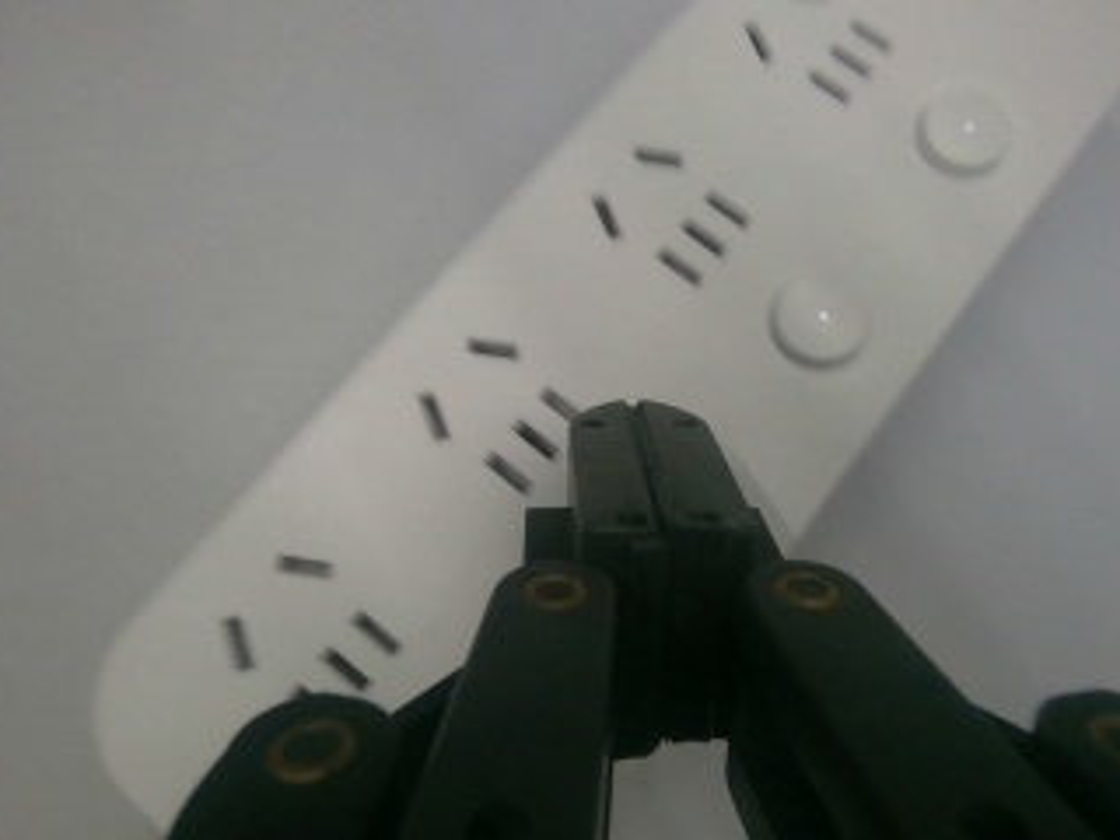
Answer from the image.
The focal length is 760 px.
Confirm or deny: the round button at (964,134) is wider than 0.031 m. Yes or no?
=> no
